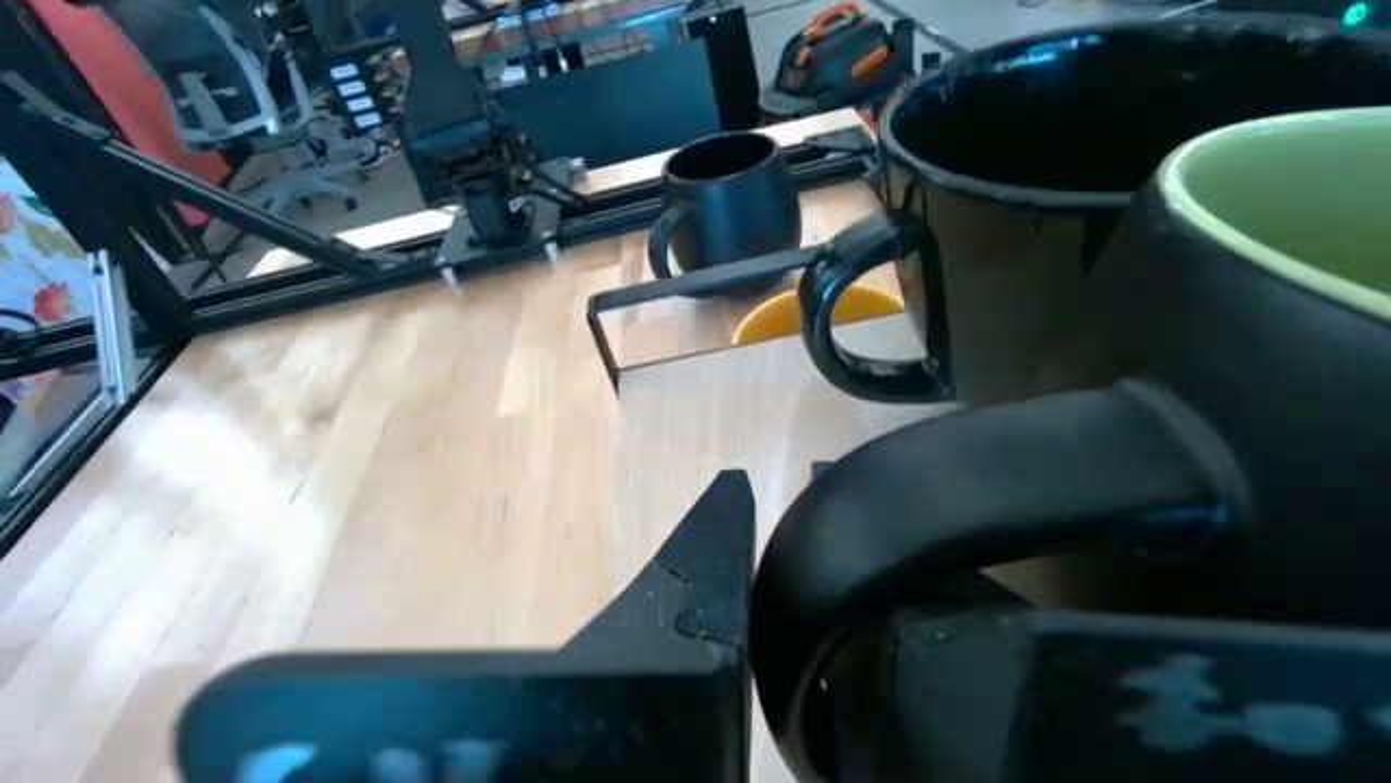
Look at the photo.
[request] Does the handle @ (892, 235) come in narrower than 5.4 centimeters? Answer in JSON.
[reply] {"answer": true}
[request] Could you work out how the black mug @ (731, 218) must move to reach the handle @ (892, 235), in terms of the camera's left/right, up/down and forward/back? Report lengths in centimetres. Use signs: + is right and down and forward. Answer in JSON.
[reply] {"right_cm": 2.4, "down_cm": 8.5, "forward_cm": -33.7}
